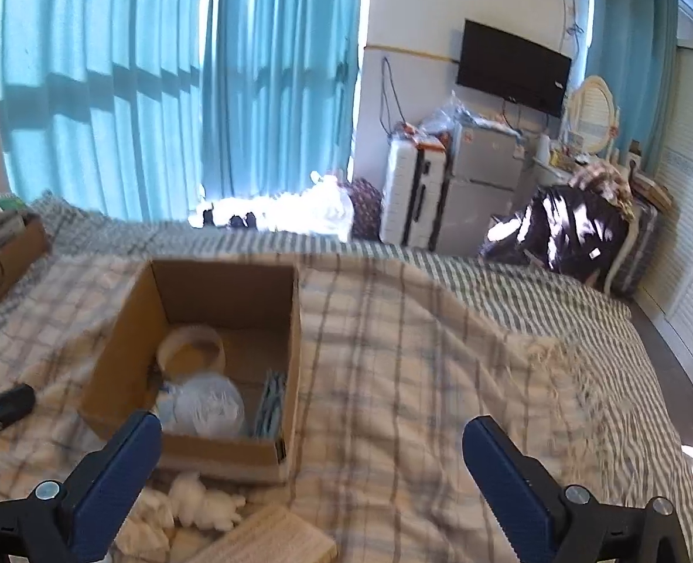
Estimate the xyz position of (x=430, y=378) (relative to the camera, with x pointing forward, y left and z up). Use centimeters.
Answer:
(42.0, -10.3, -11.6)

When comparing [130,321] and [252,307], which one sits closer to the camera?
[130,321]

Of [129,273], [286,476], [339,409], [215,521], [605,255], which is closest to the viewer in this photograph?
[215,521]

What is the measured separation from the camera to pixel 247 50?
1.87 meters

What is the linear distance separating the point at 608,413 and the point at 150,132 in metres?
1.87

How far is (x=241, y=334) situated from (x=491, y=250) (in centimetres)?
112.0

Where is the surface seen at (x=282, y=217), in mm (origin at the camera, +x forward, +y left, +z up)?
(2038, 362, 373)

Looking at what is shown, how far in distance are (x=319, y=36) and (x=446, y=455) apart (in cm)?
228.4

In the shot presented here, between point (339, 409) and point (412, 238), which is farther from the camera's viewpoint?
point (412, 238)

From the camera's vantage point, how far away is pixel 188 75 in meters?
1.66

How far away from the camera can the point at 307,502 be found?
290 mm

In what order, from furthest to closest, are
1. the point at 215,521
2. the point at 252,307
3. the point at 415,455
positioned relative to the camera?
the point at 252,307, the point at 415,455, the point at 215,521

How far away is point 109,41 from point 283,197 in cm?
151.5

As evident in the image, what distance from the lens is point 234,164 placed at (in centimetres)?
228.4

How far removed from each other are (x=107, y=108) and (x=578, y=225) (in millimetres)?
1805

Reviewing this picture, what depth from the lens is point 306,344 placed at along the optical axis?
0.46 m

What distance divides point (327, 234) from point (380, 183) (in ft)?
2.22

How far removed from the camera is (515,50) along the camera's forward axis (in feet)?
5.41

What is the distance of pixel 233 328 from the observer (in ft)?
1.50

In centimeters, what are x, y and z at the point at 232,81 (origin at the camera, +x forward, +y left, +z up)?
(197.1, 68.7, 129.3)

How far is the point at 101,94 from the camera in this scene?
0.99 meters

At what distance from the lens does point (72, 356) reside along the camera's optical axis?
1.196 ft

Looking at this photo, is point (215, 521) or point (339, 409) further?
point (339, 409)
